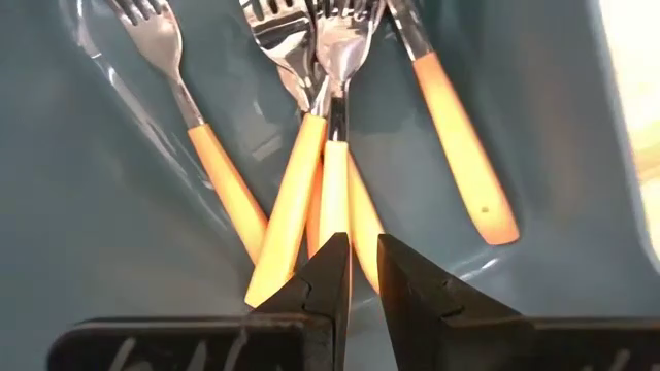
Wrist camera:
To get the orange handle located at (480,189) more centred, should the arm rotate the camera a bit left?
no

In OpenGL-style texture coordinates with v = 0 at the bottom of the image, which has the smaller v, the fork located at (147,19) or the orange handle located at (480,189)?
the orange handle

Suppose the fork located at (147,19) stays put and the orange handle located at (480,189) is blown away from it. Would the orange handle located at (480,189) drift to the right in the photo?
yes

